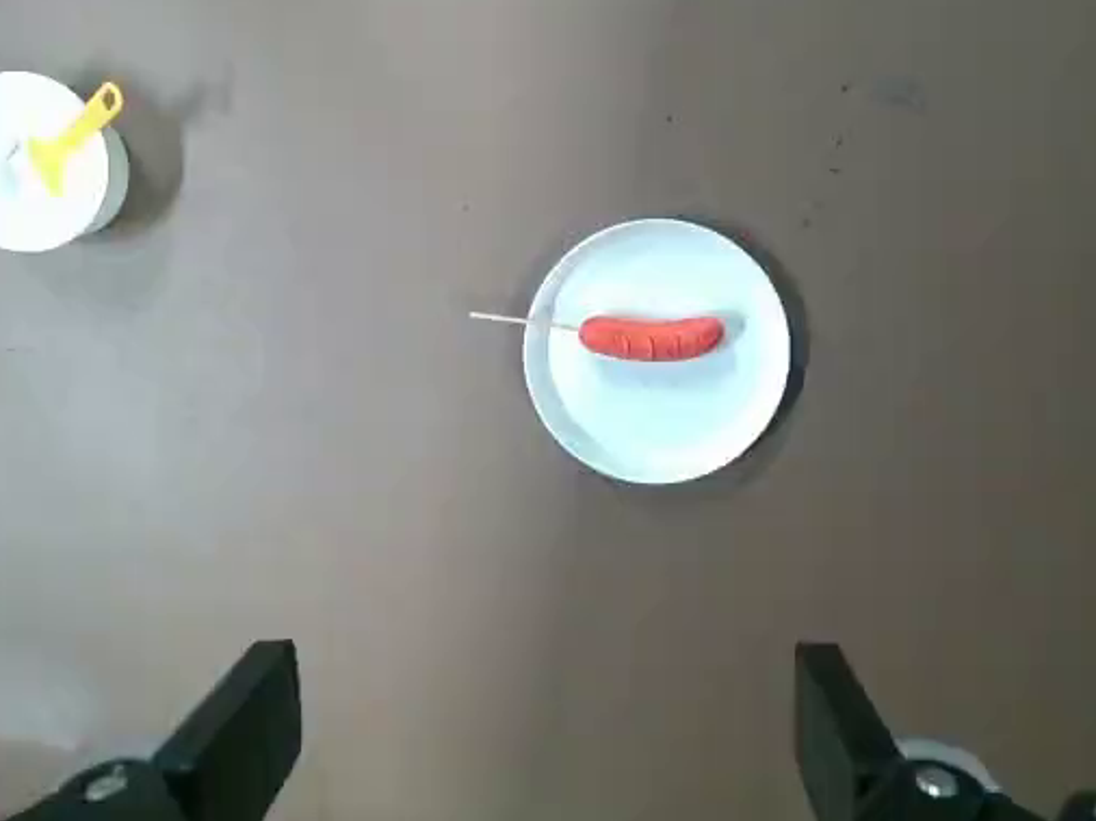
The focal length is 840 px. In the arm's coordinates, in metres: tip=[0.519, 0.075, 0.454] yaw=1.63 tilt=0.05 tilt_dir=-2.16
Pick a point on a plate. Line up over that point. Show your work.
Plate: at (657, 401)
Going straight down, the gripper lands at: (615, 380)
Offset right in the picture: about 0.030 m
Offset up in the picture: about -0.015 m
Picture right, in the arm's axes = (cos(yaw), sin(yaw)) = (cos(1.63), sin(1.63)) = (-0.059, 0.998)
Picture up, in the arm's axes = (-sin(yaw), cos(yaw)) = (-0.998, -0.059)
Move = offset right * picture right + offset up * picture up = 0.030 * (-0.059, 0.998) + (-0.015) * (-0.998, -0.059) = (0.013, 0.031) m
Target = tip + move = (0.519, 0.075) + (0.013, 0.031) = (0.532, 0.106) m
Length of the move = sqrt(0.013^2 + 0.031^2) = 0.034 m
Already lined up (within 0.02 m)? 0.034 >= 0.02, so no
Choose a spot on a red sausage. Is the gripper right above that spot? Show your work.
Red sausage: at (653, 339)
Going straight down, the gripper lands at: (615, 380)
Offset right in the picture: about 0.027 m
Offset up in the picture: about 0.031 m
Picture right, in the arm's axes = (cos(yaw), sin(yaw)) = (cos(1.63), sin(1.63)) = (-0.059, 0.998)
Picture up, in the arm's axes = (-sin(yaw), cos(yaw)) = (-0.998, -0.059)
Move = offset right * picture right + offset up * picture up = 0.027 * (-0.059, 0.998) + 0.031 * (-0.998, -0.059) = (-0.033, 0.025) m
Target = tip + move = (0.519, 0.075) + (-0.033, 0.025) = (0.486, 0.100) m
Length of the move = sqrt((-0.033)^2 + 0.025^2) = 0.041 m
Lined up (within 0.02 m)? 0.041 >= 0.02, so no
